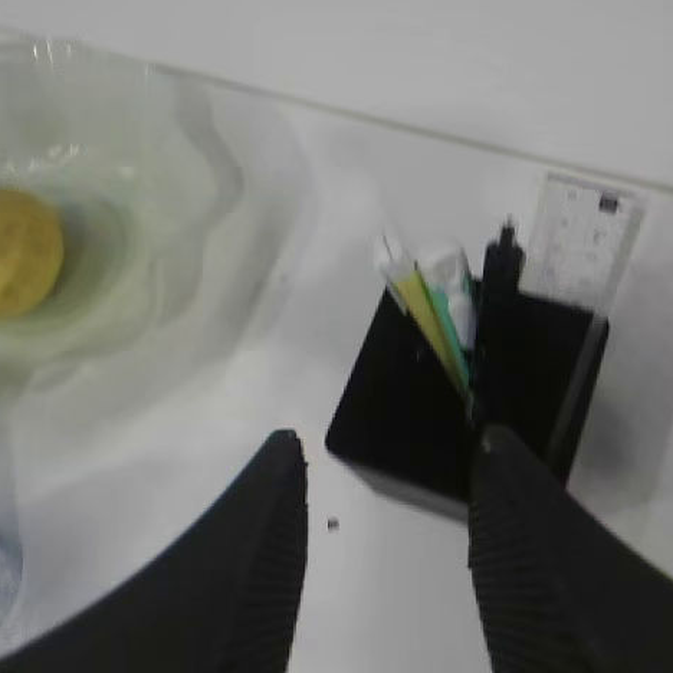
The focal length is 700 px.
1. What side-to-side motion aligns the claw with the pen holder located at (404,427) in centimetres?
Probably 0.8 cm to the right.
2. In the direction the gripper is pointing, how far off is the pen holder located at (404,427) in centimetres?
Approximately 8.8 cm.
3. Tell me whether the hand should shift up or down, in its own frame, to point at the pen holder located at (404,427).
The gripper should go down.
